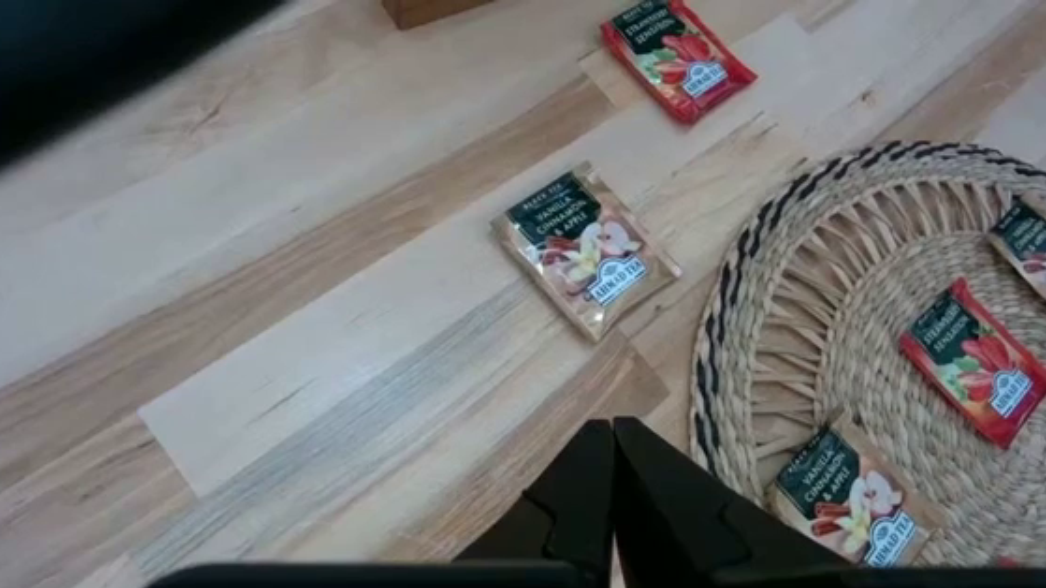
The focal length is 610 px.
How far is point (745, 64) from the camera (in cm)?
34.4
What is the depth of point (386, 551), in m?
0.228
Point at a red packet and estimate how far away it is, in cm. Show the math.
Pixel: (960, 347)
Endpoints: (928, 310), (1028, 416)
Span in the image = √((1028 - 928)² + (416 - 310)²) = 146 px
Actual span ≈ 7.0 cm
Depth = focal length × actual span / span in the image = 610 × 7.0 / 146 = 29.2 cm
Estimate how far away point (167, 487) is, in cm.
21.9
